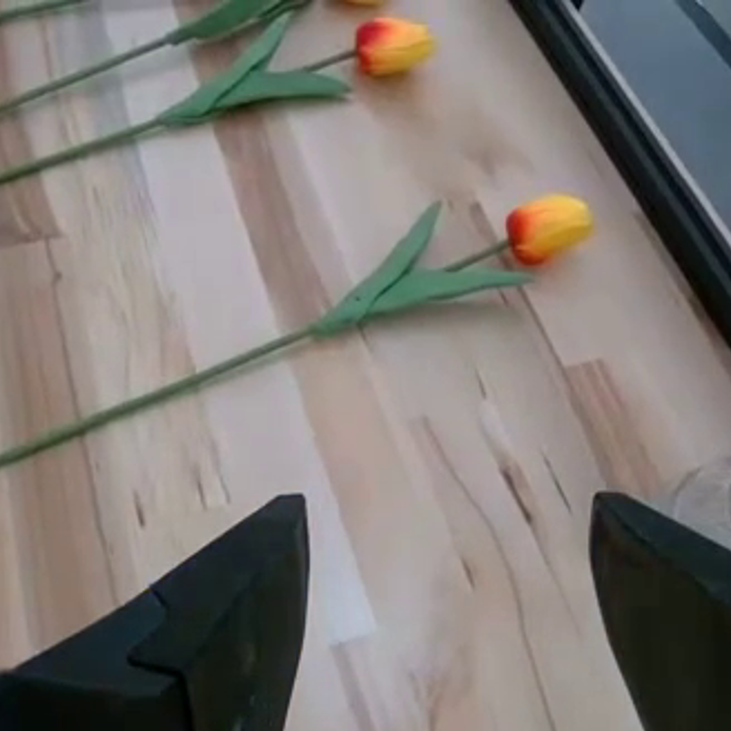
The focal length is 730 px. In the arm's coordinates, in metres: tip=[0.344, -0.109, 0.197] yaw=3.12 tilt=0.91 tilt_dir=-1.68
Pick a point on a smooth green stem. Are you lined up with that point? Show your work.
Smooth green stem: pixel (183, 386)
Going straight down, the gripper lands at: (352, 720)
Error right in the image ≈ -0.084 m
Error up in the image ≈ 0.139 m
Image right, in the arm's axes = (cos(yaw), sin(yaw)) = (cos(3.12), sin(3.12)) = (-1.000, 0.022)
Image up, in the arm's axes = (-sin(yaw), cos(yaw)) = (-0.022, -1.000)
Move = error right × image right + error up × image up = -0.084 × (-1.000, 0.022) + 0.139 × (-0.022, -1.000) = (0.081, -0.141) m
Target = tip + move = (0.344, -0.109) + (0.081, -0.141) = (0.425, -0.250) m
Distance to move = √(0.081² + (-0.141)²) = 0.163 m
Lined up (within 0.02 m)? 0.163 ≥ 0.02, so no
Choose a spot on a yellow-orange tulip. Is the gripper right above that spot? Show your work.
Yellow-orange tulip: pixel (391, 41)
Going straight down, the gripper lands at: (352, 720)
Error right in the image ≈ 0.007 m
Error up in the image ≈ 0.367 m
Image right, in the arm's axes = (cos(yaw), sin(yaw)) = (cos(3.12), sin(3.12)) = (-1.000, 0.022)
Image up, in the arm's axes = (-sin(yaw), cos(yaw)) = (-0.022, -1.000)
Move = error right × image right + error up × image up = 0.007 × (-1.000, 0.022) + 0.367 × (-0.022, -1.000) = (-0.015, -0.367) m
Target = tip + move = (0.344, -0.109) + (-0.015, -0.367) = (0.329, -0.476) m
Distance to move = √((-0.015)² + (-0.367)²) = 0.367 m
Lined up (within 0.02 m)? 0.367 ≥ 0.02, so no
